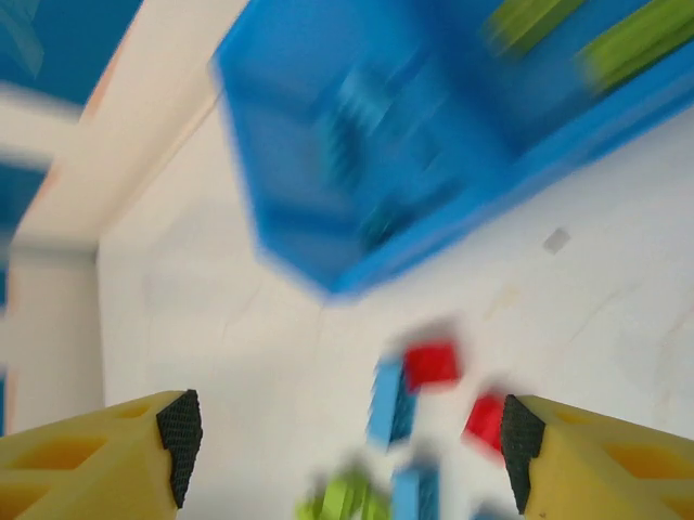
- Scanning the photo from top to bottom, which of the light blue lego at pixel x=415, y=482 or the lime green lego at pixel x=662, y=26 would you reach first?
= the lime green lego
- Counting sideways only, which of the light blue lego at pixel x=415, y=482 or the lime green lego at pixel x=662, y=26 sits farther from the left side of the frame?
= the lime green lego
- Suppose the picture is mirrored left-to-right. Is the light blue lego at pixel x=415, y=482 then to the right or left of the lime green lego at pixel x=662, y=26?
= right
